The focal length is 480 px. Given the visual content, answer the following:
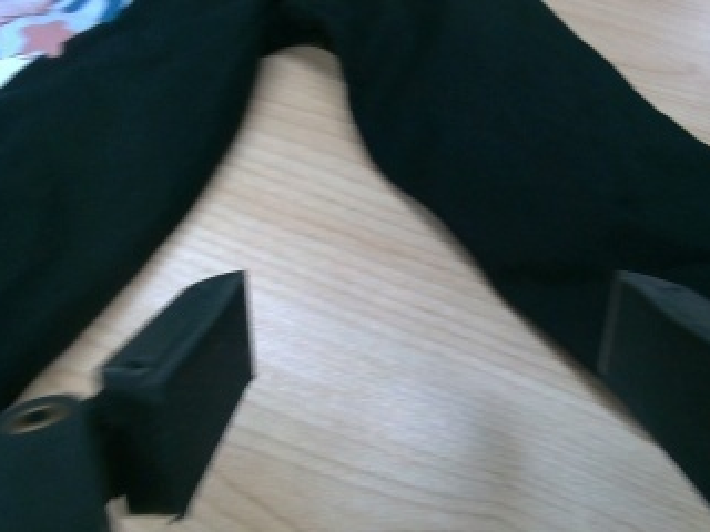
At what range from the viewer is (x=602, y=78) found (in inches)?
7.89

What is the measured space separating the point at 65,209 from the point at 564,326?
0.546 ft

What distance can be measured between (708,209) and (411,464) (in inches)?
5.54

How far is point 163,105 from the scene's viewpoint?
0.619 ft

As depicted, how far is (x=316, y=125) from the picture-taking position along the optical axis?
192 millimetres

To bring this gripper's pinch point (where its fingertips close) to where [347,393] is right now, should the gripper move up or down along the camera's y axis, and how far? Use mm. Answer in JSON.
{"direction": "down", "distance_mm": 31}

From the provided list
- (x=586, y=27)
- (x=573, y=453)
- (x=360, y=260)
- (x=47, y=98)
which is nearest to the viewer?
(x=573, y=453)

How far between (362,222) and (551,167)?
0.075m

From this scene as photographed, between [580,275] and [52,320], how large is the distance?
16.4 centimetres

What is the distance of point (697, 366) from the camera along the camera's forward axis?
0.218 feet

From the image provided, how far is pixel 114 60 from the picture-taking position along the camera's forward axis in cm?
20.3

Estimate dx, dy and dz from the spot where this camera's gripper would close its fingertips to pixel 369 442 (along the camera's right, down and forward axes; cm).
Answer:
(-1.2, 4.3, 2.3)

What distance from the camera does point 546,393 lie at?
0.139 metres

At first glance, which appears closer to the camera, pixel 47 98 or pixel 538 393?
pixel 538 393

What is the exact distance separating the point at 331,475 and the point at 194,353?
0.246 ft

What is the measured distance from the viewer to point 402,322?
151 mm

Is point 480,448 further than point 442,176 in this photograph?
No

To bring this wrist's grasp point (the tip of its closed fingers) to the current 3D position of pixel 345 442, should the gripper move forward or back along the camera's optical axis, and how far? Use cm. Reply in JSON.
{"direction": "forward", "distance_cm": 2.3}

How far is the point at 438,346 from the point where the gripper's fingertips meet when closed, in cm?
4.1

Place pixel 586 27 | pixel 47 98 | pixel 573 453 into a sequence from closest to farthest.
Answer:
pixel 573 453, pixel 47 98, pixel 586 27

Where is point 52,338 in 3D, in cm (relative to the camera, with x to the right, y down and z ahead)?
(-8.8, 2.1, 14.6)

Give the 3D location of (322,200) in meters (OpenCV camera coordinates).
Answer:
(-0.011, -0.023, 0.174)

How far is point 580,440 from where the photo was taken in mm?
132

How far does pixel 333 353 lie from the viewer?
14.7cm

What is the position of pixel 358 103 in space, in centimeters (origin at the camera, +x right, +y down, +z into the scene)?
(0.2, -6.6, 19.5)

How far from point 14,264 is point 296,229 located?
0.087 meters

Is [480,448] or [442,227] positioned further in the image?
[442,227]
